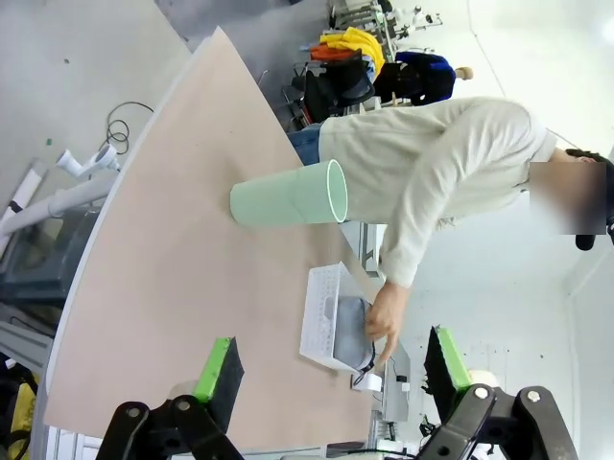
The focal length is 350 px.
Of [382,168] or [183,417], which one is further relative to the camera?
[382,168]

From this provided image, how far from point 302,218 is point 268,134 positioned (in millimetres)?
243

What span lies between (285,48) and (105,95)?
227.5 centimetres

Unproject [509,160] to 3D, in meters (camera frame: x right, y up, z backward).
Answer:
(0.487, 0.216, -0.749)

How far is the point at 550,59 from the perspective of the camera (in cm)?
335.8

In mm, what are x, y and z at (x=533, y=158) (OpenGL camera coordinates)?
(566, 228, -748)

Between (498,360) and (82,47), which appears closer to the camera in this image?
(82,47)

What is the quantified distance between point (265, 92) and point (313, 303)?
2.335 m

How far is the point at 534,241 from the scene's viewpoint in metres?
2.516

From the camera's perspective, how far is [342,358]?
2.605ft

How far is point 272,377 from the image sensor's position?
1.868 feet

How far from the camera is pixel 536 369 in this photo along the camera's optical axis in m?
2.726

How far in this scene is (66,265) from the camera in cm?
69.3

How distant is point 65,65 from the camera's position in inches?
39.99

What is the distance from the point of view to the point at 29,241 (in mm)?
861

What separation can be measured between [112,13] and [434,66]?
87.16 inches

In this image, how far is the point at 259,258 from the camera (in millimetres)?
569

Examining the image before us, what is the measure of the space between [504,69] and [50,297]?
5.092 meters

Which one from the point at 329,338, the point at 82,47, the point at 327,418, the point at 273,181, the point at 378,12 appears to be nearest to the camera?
the point at 273,181

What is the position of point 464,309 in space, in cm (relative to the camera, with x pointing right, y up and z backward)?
(157.6, -64.7, -334.9)

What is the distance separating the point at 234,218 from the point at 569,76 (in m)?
4.768

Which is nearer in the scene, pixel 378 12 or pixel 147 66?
pixel 147 66

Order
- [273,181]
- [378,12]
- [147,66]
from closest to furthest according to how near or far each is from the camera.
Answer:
[273,181]
[147,66]
[378,12]
